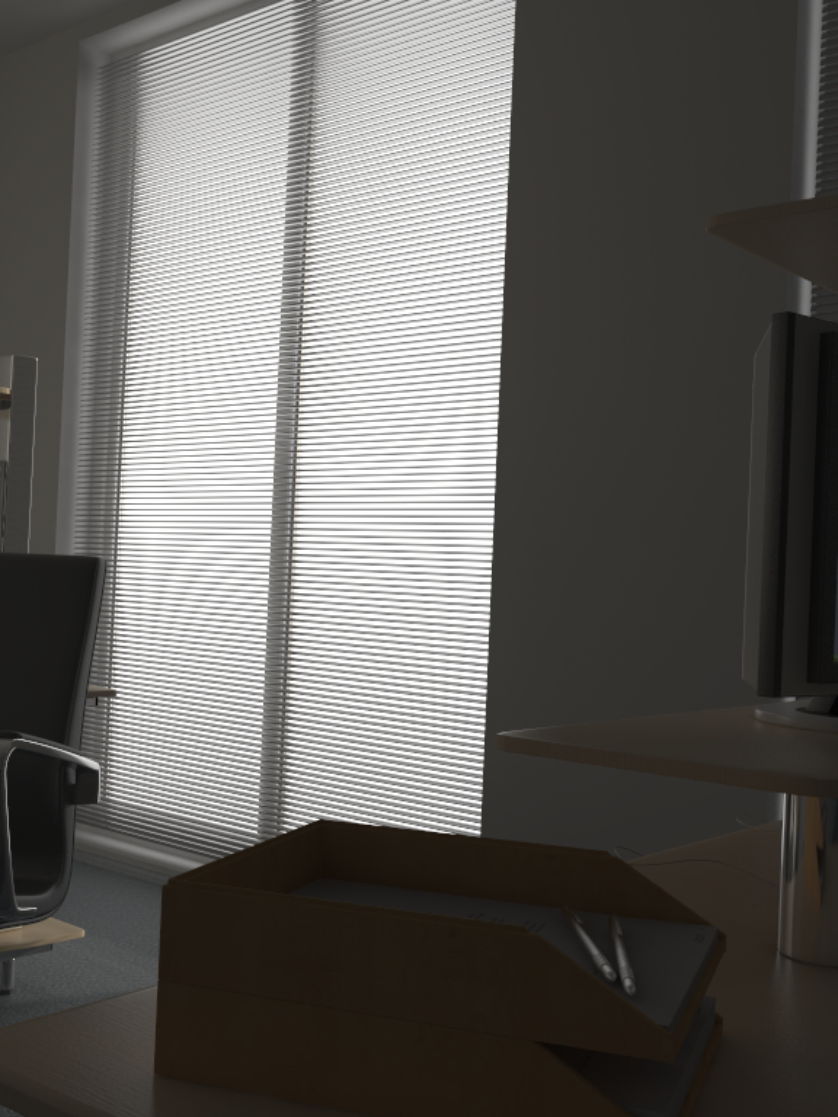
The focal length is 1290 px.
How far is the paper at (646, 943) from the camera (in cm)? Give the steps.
Edge pixels: (311, 881), (680, 1016)
Actual size: about 25.2 cm
Apparent size = sqrt((680 - 311)^2 + (1016 - 881)^2) = 393 px
Distance = focal length * actual size / apparent size = 1290 * 25.2 / 393 = 82.7 cm
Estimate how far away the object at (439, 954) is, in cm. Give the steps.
Edge pixels: (168, 883), (714, 969)
Actual size: about 35.5 cm
Apparent size = sqrt((714 - 168)^2 + (969 - 883)^2) = 553 px
Distance = focal length * actual size / apparent size = 1290 * 35.5 / 553 = 82.8 cm
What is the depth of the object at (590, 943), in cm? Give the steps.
Edge pixels: (563, 908), (615, 982)
Actual size: about 5.7 cm
Apparent size = sqrt((615 - 563)^2 + (982 - 908)^2) = 90 px
Distance = focal length * actual size / apparent size = 1290 * 5.7 / 90 = 81.7 cm
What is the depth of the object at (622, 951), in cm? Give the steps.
Edge pixels: (610, 916), (631, 995)
Actual size: about 5.0 cm
Apparent size = sqrt((631 - 610)^2 + (995 - 916)^2) = 82 px
Distance = focal length * actual size / apparent size = 1290 * 5.0 / 82 = 78.7 cm
